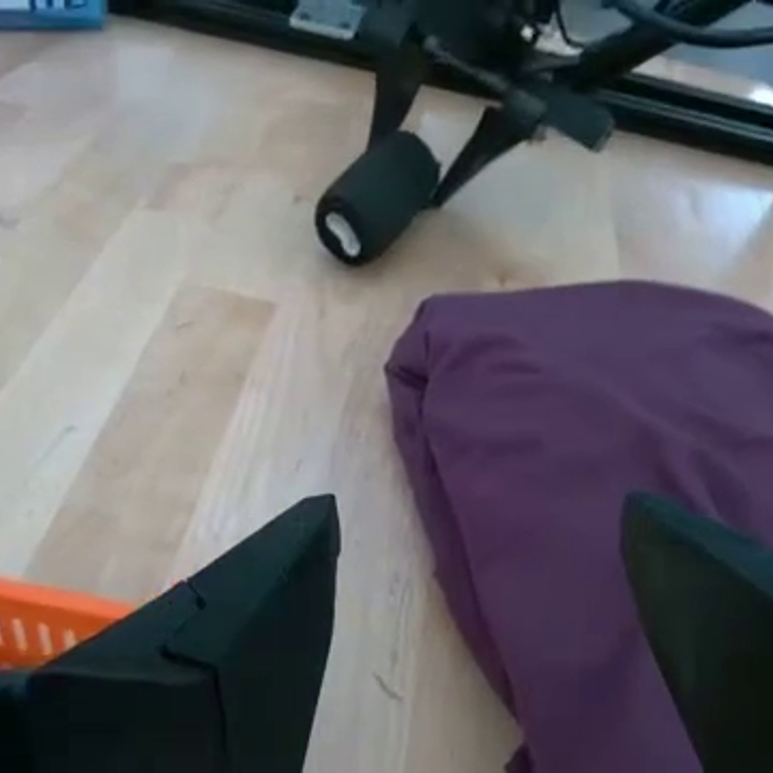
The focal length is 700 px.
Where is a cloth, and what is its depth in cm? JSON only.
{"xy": [668, 473], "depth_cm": 22.6}
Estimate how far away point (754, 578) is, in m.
0.074
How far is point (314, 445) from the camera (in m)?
0.299
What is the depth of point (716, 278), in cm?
43.9
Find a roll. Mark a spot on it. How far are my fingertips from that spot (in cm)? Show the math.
Where the fingertips would meet: at (482, 514), depth ≈ 11.0 cm
Roll: at (376, 198), depth ≈ 35.9 cm
Forward = object depth − fingertip depth = 35.9 − 11.0 = 24.9 cm
Right of the fingertips ≈ -3.2 cm
Down from the fingertips ≈ -11.9 cm
Straight-line distance = √(forward² + right² + down²) = √(24.9² + (-3.2)² + (-11.9)²) = 27.8 cm
